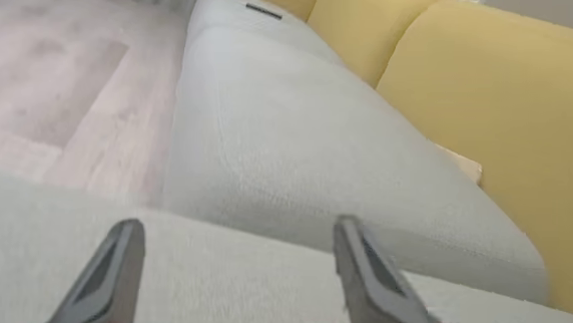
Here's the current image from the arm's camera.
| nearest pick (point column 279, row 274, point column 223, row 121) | Point column 279, row 274. |
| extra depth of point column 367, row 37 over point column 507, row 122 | 85.4 cm. |
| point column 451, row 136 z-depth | 121.8 cm. |
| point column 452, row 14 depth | 146.0 cm. |
